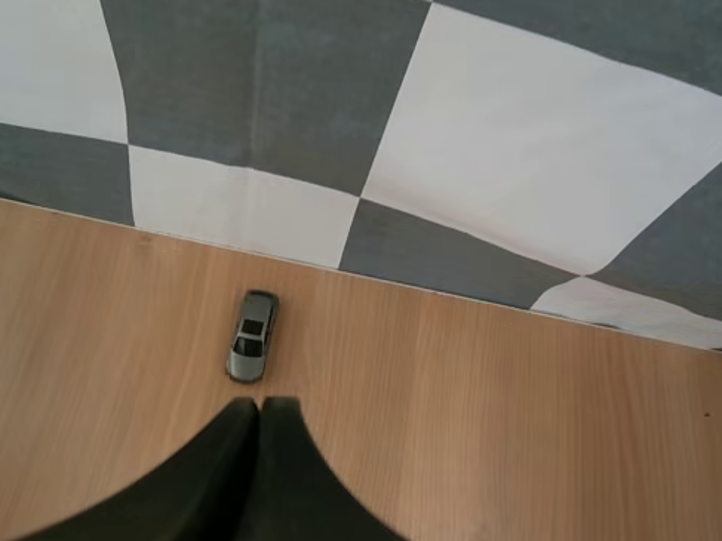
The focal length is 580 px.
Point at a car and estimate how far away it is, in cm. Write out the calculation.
Pixel: (260, 304)
Endpoints: (241, 381), (263, 293)
Size in pixels = √((263 − 241)² + (381 − 293)²) = 91 px
Physical size ≈ 6.3 cm
Depth = focal length × physical size / size in pixels = 580 × 6.3 / 91 = 40.2 cm
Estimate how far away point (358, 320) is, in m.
0.43
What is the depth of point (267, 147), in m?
0.35
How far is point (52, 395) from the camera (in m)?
0.38
